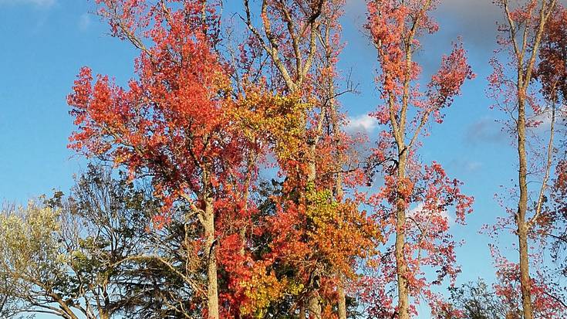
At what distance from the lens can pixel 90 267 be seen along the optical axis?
29.1 meters

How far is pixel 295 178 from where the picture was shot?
22.5m

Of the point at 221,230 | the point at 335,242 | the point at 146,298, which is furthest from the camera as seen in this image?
the point at 146,298

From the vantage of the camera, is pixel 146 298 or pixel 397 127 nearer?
pixel 397 127

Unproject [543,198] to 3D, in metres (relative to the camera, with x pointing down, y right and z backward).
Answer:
(1.40, 9.47, -22.39)

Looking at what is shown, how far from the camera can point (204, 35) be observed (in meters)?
25.4

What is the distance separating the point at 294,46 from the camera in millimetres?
23359

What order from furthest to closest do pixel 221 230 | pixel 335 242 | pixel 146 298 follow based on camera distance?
pixel 146 298 > pixel 221 230 > pixel 335 242

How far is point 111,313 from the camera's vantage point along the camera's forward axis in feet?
95.6

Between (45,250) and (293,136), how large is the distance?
14.5 metres

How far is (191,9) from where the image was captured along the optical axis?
85.7ft

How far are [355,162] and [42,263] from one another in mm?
15465

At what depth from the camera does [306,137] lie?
22797mm

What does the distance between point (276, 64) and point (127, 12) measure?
19.8ft

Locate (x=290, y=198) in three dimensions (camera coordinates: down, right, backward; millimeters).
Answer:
(1430, 257, -22781)

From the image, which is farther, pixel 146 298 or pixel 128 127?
pixel 146 298

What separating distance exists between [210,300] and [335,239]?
17.0 feet

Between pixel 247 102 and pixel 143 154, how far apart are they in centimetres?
426

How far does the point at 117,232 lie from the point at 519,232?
18.9 metres

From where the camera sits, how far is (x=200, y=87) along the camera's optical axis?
2286 cm

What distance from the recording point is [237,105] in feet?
74.1

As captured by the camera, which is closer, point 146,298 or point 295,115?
point 295,115

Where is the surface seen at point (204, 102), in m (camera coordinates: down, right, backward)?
(-2.06, -2.87, -22.17)
